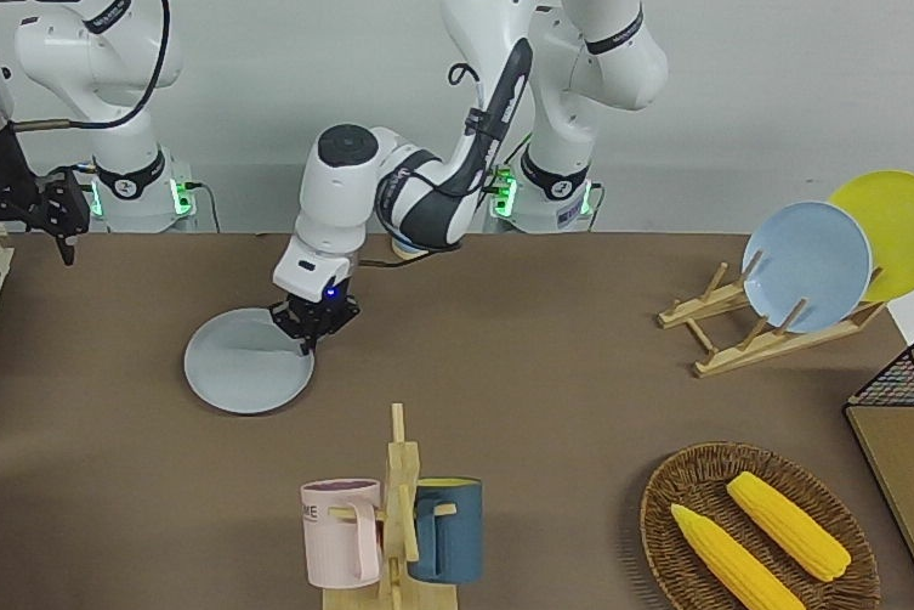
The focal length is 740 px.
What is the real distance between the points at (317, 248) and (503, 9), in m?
0.337
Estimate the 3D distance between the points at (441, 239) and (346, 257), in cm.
11.7
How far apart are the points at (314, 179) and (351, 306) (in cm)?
24.8
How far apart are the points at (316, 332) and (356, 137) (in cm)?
31.1
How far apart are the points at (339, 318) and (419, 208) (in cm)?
24.0
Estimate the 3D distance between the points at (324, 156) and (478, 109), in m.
0.186
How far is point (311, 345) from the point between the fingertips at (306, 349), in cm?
2.2
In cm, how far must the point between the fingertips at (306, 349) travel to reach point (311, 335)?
3.6
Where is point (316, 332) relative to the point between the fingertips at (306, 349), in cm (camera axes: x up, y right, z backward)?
2.3, 1.7, 4.5
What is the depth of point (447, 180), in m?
0.867
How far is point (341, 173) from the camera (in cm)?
82.3
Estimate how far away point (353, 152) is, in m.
0.824
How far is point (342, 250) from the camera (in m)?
0.905
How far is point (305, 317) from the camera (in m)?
1.019
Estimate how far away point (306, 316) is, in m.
1.019
